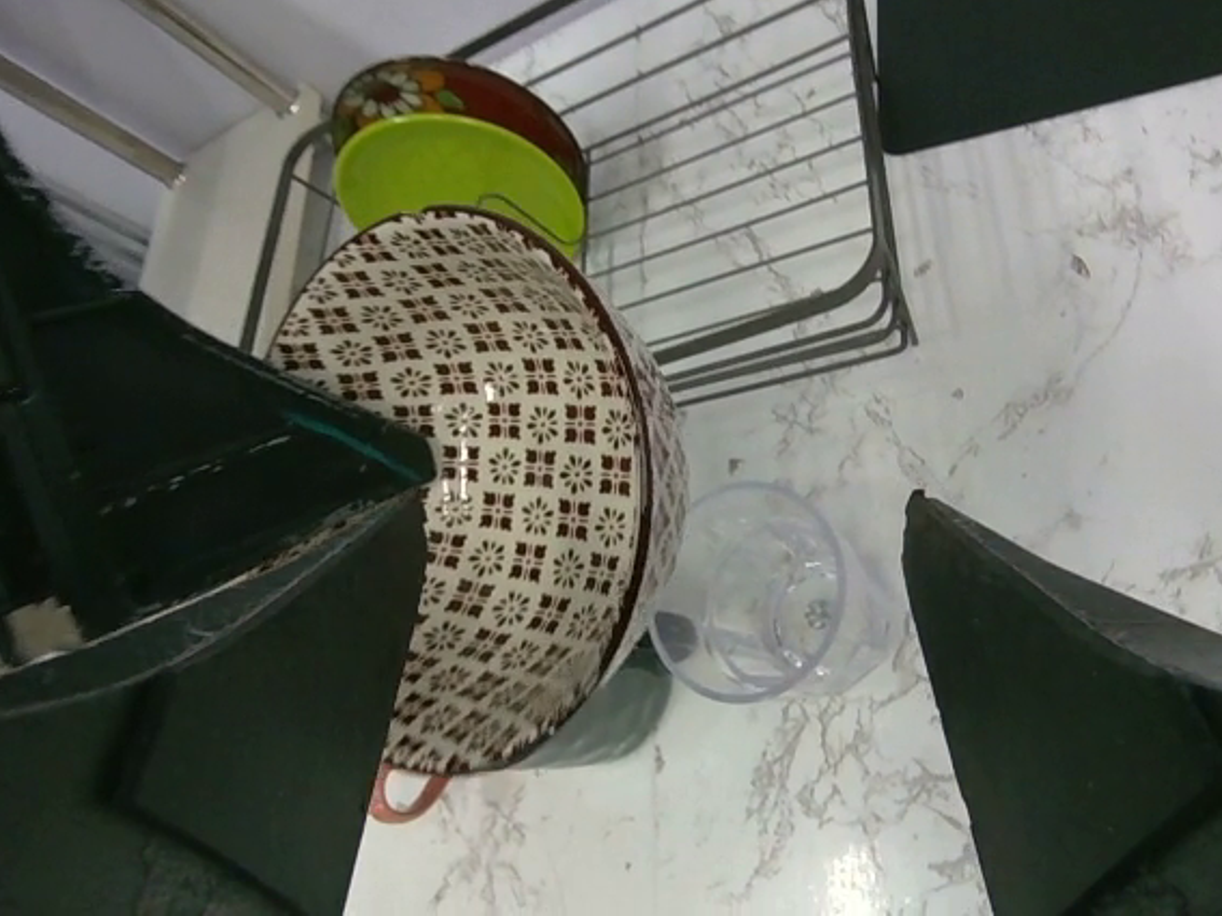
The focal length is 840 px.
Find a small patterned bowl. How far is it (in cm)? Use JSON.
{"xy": [445, 322], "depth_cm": 20.8}
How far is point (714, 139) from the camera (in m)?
0.539
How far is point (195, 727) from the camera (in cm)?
7.7
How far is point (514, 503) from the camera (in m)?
0.221
